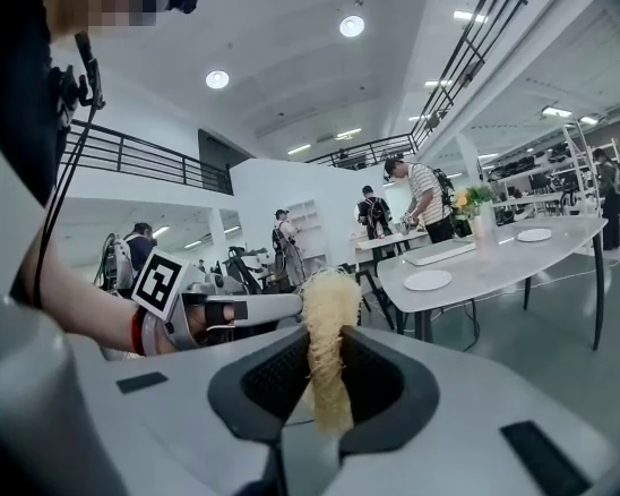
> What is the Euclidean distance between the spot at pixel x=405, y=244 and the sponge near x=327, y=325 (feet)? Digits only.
6.2
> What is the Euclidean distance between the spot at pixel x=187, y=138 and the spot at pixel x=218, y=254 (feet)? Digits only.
10.5
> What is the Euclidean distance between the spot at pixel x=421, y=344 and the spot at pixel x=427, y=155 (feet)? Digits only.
19.5
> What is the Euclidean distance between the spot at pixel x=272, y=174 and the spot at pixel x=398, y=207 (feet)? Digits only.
12.2
